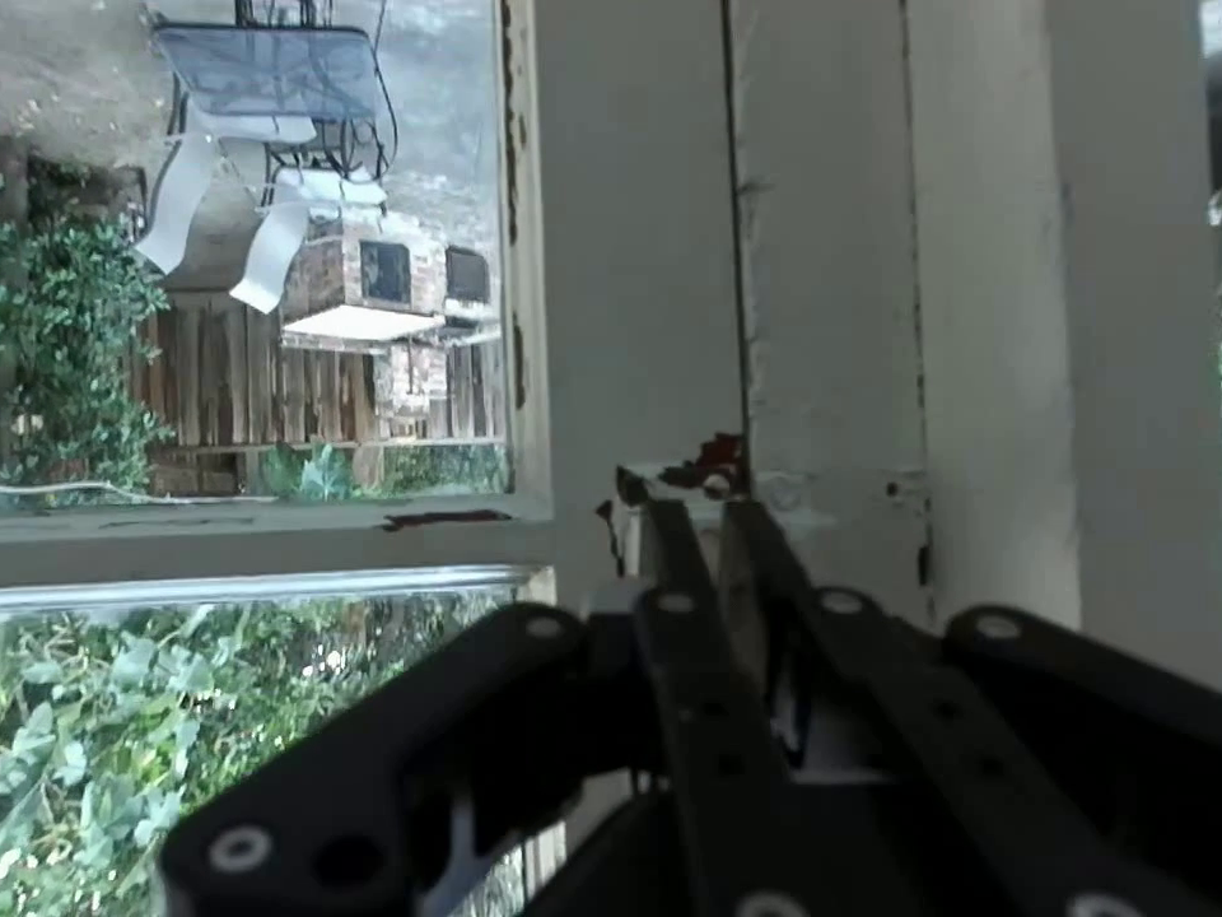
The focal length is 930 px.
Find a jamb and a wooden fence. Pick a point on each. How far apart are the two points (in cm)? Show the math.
Jamb: pixel (831, 256), depth ≈ 22.5 cm
Wooden fence: pixel (271, 383), depth ≈ 489.1 cm
Difference across the image ≈ 148.4 cm
Depth difference = 489.1 - 22.5 = 466.6 cm
Distance = √(difference across the image² + depth difference²) = √(148.4² + 466.6²) = 489.6 cm
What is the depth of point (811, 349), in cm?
22.4
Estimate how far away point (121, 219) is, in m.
4.599
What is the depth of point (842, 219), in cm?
22.6
